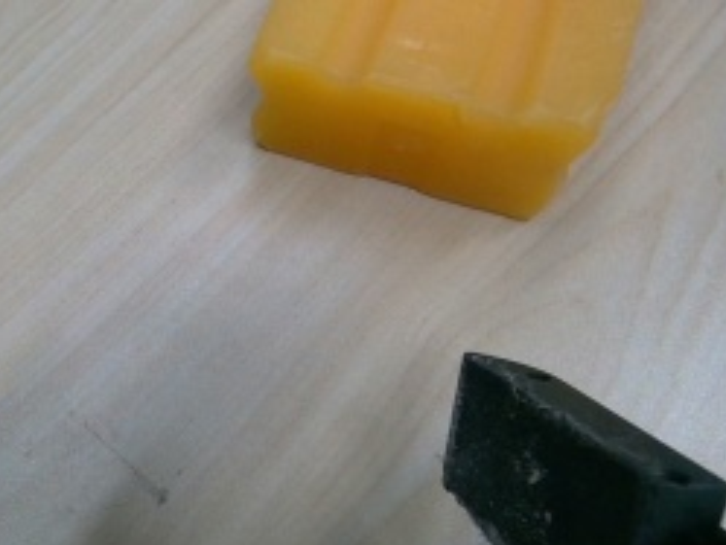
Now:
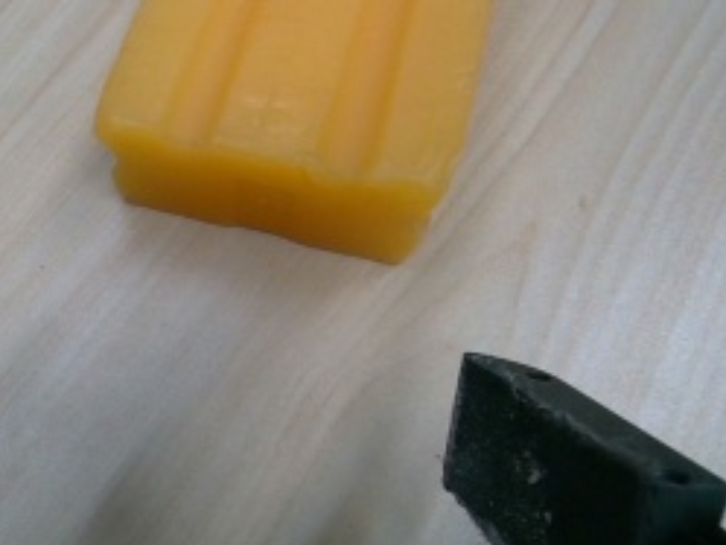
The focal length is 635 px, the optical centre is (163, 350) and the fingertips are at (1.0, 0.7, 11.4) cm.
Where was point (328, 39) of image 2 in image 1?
out of view
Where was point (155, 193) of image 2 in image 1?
[292, 137]
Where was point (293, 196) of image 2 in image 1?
[435, 141]
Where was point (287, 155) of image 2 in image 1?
[442, 92]
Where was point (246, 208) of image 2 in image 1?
[382, 155]
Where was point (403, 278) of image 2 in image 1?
[532, 234]
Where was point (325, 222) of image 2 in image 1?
[461, 171]
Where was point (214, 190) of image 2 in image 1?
[355, 133]
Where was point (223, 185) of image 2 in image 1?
[366, 125]
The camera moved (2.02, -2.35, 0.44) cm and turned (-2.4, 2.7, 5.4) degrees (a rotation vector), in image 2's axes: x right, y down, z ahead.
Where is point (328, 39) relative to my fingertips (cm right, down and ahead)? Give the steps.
In image 1: out of view, so can't triangulate
Depth by eye ≈ 12.5 cm
Right of the camera = (x - centre x) · depth / focal length = (328 - 163) · 12.5 / 635 = 3.2 cm
Down from the camera = (y - centre y) · depth / focal length = (39 - 350) · 12.5 / 635 = -6.1 cm
From the fingertips = (right, down, depth) - fingertips = (3.2, -6.1, 12.5) - (1.0, 0.7, 11.4) = (2.2, -6.8, 1.1) cm
Is that point where the fingertips would close? no
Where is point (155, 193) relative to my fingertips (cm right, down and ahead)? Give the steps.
In image 1: (292, 137)
Lens distortion: small
Without the rotation = (292, 137) rotated by (2.4, -2.7, -5.4) degrees = (241, 99)
Shift in y = 99 - 193 = -94 px
Pixels from centre = 99 - 350 = -251 px
Depth = (focal length · move down - pixels from centre · move ahead) / shift = (635 · (-2.35) - (-251) · 0.44) / (-94) = (-1492.25 - (-110.44)) / (-94) = -1381.81 / (-94) = 14.7 cm
Right of the camera = (x - centre x) · depth / focal length = (155 - 163) · 14.7 / 635 = -0.2 cm
Down from the camera = (y - centre y) · depth / focal length = (193 - 350) · 14.7 / 635 = -3.6 cm
From the fingertips = (right, down, depth) - fingertips = (-0.2, -3.6, 14.7) - (1.0, 0.7, 11.4) = (-1.2, -4.3, 3.3) cm
Is that point where the fingertips would close? no
